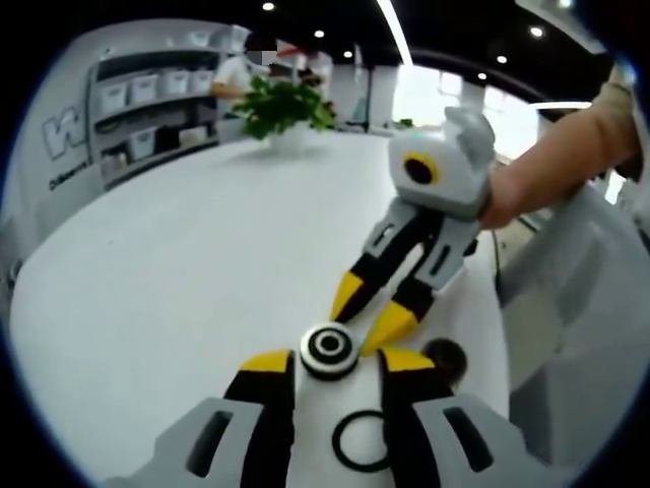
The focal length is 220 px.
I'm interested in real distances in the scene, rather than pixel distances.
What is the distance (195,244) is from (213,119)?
270.4 cm

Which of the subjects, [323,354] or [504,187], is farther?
[504,187]

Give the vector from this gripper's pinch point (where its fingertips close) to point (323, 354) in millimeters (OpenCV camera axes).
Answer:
(-9, 12, 18)

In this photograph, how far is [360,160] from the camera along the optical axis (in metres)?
0.696

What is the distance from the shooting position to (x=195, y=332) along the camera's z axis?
15.3 centimetres

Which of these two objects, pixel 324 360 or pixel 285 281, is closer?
pixel 324 360

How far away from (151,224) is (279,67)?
332.3cm

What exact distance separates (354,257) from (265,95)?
0.685 m

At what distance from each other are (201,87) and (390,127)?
3.261 meters

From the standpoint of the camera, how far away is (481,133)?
10.4 cm

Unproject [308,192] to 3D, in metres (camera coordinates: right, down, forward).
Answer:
(-0.047, -0.114, 0.417)

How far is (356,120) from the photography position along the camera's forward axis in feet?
5.533

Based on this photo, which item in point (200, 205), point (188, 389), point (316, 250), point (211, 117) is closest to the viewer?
point (188, 389)

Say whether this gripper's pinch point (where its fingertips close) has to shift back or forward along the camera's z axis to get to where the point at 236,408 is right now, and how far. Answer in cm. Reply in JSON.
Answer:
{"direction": "back", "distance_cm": 5.9}

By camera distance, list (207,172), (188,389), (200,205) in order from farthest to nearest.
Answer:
(207,172), (200,205), (188,389)

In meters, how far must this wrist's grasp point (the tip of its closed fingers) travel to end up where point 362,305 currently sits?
0.066

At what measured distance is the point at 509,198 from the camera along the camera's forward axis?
0.159 metres

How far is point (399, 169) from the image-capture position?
147mm

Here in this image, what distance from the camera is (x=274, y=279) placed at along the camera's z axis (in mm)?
218

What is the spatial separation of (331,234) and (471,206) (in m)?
0.194

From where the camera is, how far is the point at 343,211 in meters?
0.354

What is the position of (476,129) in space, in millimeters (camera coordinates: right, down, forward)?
(97, -81, 104)

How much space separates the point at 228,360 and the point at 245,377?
8.1 centimetres

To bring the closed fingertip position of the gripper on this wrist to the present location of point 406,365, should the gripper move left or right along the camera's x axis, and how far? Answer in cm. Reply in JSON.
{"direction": "right", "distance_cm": 3.0}

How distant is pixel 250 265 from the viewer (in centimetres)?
23.2

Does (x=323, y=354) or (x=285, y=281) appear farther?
(x=285, y=281)

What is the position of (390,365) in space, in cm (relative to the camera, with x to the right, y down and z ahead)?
(2.6, 5.1, 8.4)
